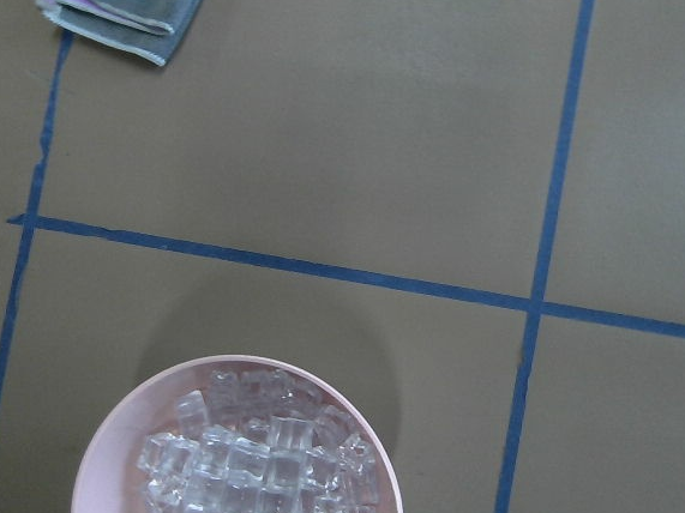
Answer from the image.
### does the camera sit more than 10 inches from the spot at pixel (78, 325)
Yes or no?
Yes.

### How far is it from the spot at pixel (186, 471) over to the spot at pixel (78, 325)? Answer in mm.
approx 153 millimetres

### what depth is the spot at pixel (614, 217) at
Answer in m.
Its depth is about 0.419 metres.

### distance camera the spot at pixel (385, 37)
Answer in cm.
Depth: 43.3 centimetres.

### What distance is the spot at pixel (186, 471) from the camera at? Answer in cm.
It's 37.4 centimetres away.

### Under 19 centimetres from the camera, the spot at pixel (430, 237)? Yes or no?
No.

